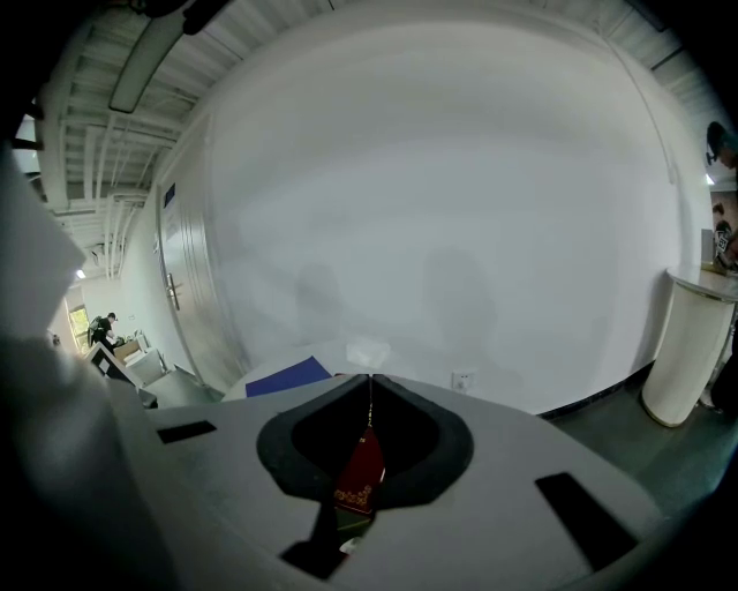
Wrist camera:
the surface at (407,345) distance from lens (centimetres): 63.3
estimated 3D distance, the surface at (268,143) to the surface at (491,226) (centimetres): 98.5
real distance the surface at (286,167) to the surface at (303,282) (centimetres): 49.0
